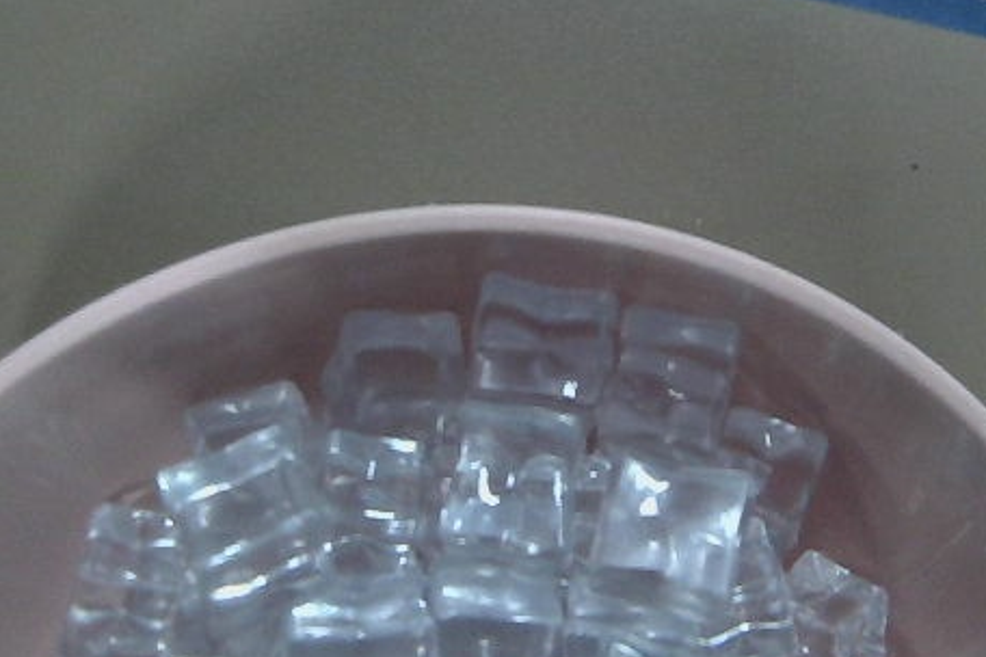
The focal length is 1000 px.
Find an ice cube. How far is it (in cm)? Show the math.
Location: (543, 340)
Opposite edges: (473, 330), (613, 349)
Span in pixels = sqrt((613 - 473)^2 + (349 - 330)^2) = 141 px
Physical span ≈ 2.5 cm
Depth = focal length * physical span / span in pixels = 1000 * 2.5 / 141 = 17.7 cm
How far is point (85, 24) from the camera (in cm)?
22.3
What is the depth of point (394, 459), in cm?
18.1
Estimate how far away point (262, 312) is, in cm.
16.2
